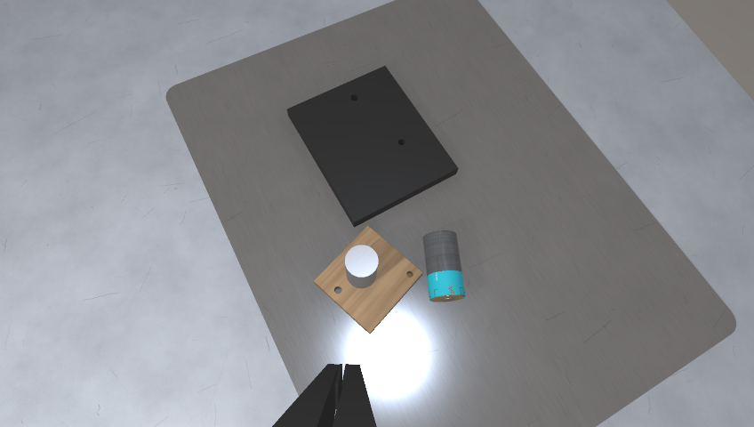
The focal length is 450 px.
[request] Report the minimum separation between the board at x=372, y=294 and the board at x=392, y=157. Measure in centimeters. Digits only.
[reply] 0.7
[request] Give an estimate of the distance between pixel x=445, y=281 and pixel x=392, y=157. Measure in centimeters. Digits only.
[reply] 14.4
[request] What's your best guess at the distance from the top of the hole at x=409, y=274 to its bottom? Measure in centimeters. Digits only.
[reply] 0.8
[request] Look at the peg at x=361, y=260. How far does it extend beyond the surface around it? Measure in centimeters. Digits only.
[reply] 4.3
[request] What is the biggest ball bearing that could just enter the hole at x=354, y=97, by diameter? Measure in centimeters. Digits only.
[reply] 0.8
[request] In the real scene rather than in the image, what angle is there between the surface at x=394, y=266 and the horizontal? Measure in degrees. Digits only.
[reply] 0
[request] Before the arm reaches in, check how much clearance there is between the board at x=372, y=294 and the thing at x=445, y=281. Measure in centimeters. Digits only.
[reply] 0.3
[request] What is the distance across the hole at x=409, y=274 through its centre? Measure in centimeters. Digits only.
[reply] 0.6
